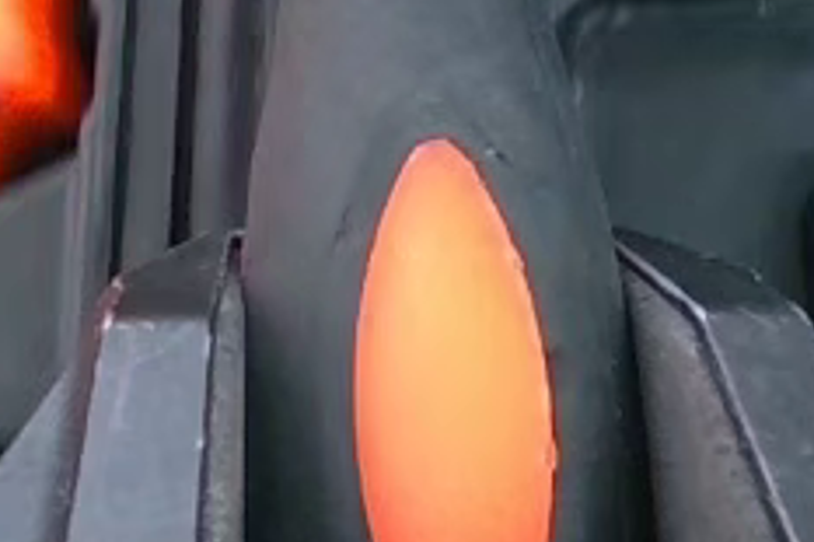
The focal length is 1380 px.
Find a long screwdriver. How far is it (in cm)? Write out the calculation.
Position in the image: (448, 271)
Edge pixels: (252, 181), (591, 178)
Size in the image = sqrt((591 - 252)^2 + (181 - 178)^2) = 339 px
Physical size: about 2.0 cm
Distance = focal length * physical size / size in the image = 1380 * 2.0 / 339 = 8.1 cm
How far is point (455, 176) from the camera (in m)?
0.078
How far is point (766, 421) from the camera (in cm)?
6.7
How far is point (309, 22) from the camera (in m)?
0.086
